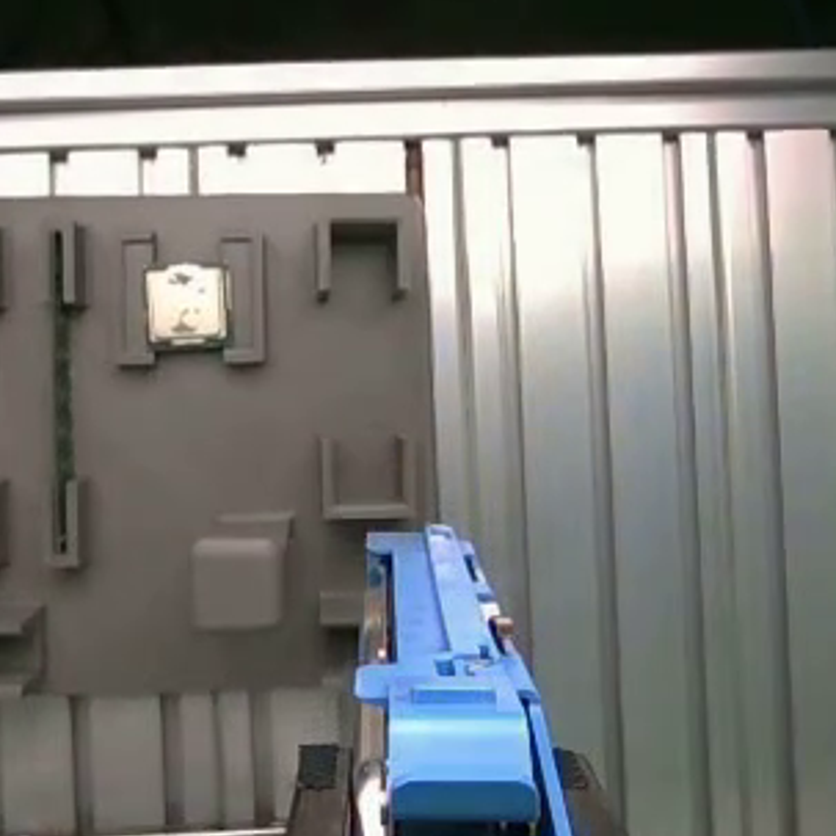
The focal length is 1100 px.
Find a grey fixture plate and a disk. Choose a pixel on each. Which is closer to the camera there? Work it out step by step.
Grey fixture plate: pixel (194, 437), depth ≈ 47.5 cm
Disk: pixel (442, 693), depth ≈ 14.0 cm
Comparison: 14.0 < 47.5
Closer to the camera: disk
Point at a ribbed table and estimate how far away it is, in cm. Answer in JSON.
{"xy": [829, 514], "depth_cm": 50.3}
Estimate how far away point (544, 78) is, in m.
0.498
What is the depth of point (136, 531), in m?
0.474
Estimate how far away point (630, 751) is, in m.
0.494
